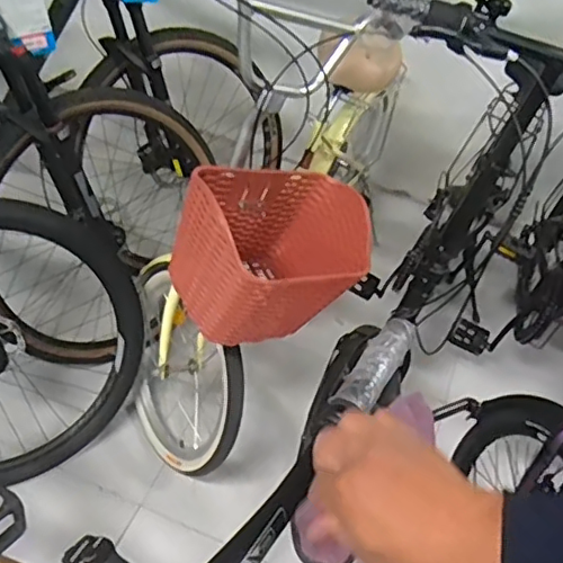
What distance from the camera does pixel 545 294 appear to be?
5.208 ft

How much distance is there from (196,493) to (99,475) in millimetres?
234

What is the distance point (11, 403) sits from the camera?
140.7cm

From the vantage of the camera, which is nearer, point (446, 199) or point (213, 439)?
point (213, 439)

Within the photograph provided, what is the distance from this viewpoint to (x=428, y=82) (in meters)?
2.127

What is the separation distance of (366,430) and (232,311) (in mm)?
636

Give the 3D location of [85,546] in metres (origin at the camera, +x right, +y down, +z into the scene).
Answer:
(-0.147, 0.199, 0.473)

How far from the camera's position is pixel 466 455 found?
1.394m

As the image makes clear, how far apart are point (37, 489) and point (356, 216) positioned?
0.888m

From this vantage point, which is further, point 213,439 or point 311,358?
point 311,358

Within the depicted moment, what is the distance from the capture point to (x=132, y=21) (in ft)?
5.210

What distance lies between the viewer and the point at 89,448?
1539 millimetres

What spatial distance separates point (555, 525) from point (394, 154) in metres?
1.990

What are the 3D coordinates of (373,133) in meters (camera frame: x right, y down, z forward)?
(0.286, -0.462, 2.032)

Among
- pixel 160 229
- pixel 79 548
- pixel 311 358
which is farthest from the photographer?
pixel 311 358

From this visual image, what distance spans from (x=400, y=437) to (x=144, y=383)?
1.206m

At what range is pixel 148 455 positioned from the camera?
158.4 centimetres

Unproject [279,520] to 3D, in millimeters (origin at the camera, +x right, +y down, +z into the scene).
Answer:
(-1, 178, 474)

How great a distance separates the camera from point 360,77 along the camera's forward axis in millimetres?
1408

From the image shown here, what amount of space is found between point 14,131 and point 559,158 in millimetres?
1429

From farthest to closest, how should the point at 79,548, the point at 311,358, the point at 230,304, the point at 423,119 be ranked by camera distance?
the point at 423,119, the point at 311,358, the point at 230,304, the point at 79,548

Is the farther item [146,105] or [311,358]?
[311,358]

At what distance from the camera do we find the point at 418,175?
2.323 m
